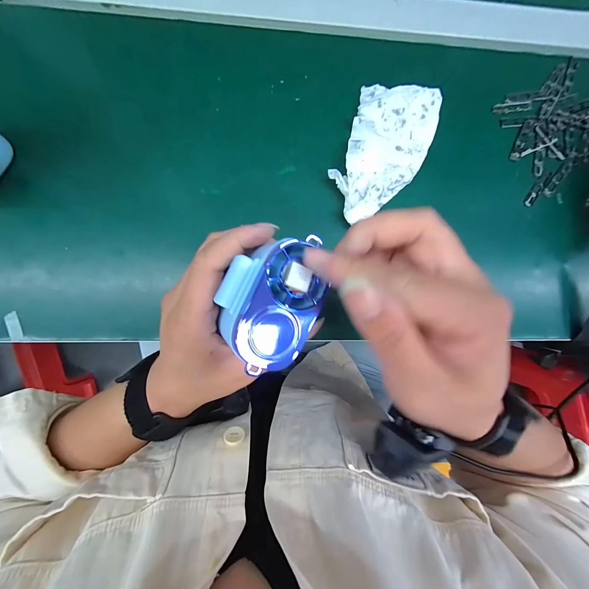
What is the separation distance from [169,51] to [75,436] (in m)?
0.345

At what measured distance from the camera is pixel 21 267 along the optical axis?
0.220 meters

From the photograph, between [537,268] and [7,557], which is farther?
[537,268]

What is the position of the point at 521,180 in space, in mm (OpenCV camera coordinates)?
(231, -116, 261)

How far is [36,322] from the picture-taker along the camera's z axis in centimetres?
22.2

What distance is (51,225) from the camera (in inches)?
8.80

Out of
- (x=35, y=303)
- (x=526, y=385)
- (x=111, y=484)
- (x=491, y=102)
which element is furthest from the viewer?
(x=526, y=385)

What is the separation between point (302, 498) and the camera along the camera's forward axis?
0.164m

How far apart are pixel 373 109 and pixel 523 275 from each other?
225mm

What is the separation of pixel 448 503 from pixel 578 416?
2.174 ft

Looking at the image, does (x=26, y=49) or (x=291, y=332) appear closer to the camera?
(x=291, y=332)

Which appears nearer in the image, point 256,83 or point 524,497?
point 524,497

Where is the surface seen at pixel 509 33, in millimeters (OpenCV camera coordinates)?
(219, -266, 260)

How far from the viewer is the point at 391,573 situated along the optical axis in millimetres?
130

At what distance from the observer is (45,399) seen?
0.732 ft

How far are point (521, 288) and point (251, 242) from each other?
0.947 ft

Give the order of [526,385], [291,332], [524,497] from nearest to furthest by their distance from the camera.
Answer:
[291,332]
[524,497]
[526,385]

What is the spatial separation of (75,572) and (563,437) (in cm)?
35.6

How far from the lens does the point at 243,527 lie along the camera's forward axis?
0.494 ft

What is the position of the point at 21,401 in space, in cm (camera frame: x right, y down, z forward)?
(-22.5, 8.8, 21.1)

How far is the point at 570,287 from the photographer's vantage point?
0.274 m

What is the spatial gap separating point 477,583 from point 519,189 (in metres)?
0.318

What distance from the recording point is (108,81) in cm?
23.0
